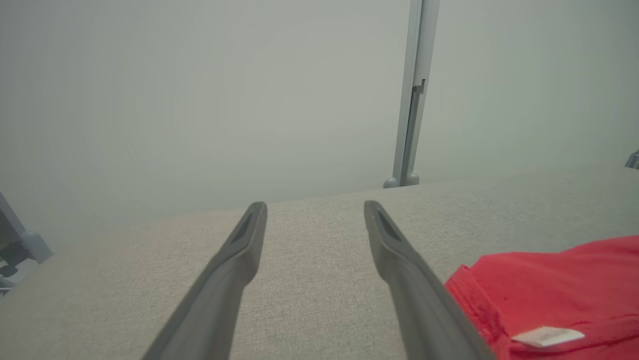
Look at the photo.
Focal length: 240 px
Which is further off, the surface at column 396, row 336 or the pale metal post seen at column 412, row 99?
a) the pale metal post seen at column 412, row 99 b) the surface at column 396, row 336
-> a) the pale metal post seen at column 412, row 99
Where along the depth axis is the surface at column 559, row 315, counting from the camera?
a) 7 in b) 3 in
-> a) 7 in
Figure out whether the surface at column 73, row 47 or the surface at column 544, row 325 is nearer the camera.
a) the surface at column 544, row 325 b) the surface at column 73, row 47
-> a) the surface at column 544, row 325
What's the depth to the surface at column 218, row 68?
a) 11 in b) 20 in c) 6 in
-> b) 20 in
Distance of the surface at column 235, row 141 from the lens?
a) 23 in b) 40 in
-> a) 23 in
How far is the surface at column 351, row 131 from where the picture was taken?
a) 25 in b) 39 in
-> a) 25 in
Give an estimate of the distance between the surface at column 351, row 131 and the pale metal post seen at column 412, row 99.
a) 1 in b) 4 in c) 2 in d) 7 in
-> d) 7 in
